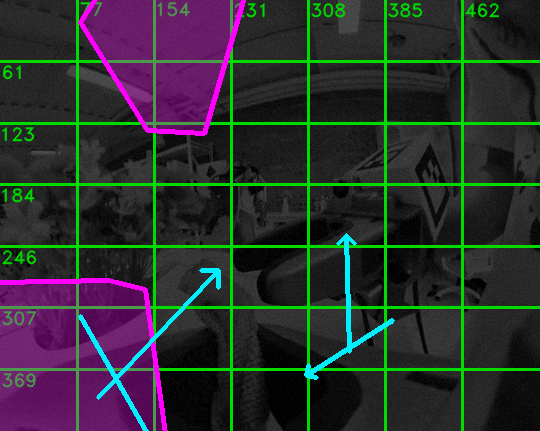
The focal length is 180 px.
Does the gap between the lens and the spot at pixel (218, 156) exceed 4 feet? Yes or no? yes
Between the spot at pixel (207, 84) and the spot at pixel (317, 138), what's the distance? 6.7 feet
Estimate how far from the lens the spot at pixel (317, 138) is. 9.2 feet
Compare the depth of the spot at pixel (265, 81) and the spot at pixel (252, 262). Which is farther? the spot at pixel (265, 81)
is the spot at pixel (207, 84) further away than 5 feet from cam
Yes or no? yes
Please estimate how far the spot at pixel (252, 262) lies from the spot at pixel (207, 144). 12.0 feet
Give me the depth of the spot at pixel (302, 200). 9.7 feet
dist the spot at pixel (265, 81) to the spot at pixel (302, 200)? 7.0 feet
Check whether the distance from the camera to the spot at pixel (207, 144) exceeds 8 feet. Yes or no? yes
